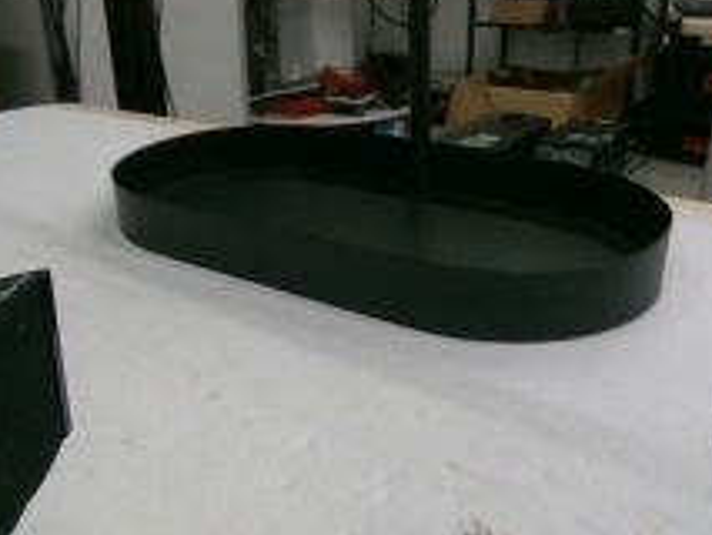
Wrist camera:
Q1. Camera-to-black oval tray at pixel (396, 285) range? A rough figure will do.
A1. Seen from the camera, the black oval tray at pixel (396, 285) lies at a depth of 286 millimeters.

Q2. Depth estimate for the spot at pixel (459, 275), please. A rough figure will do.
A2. The spot at pixel (459, 275) lies at roughly 272 millimeters from the camera.

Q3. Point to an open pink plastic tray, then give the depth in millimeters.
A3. This photo doesn't show any open pink plastic tray.

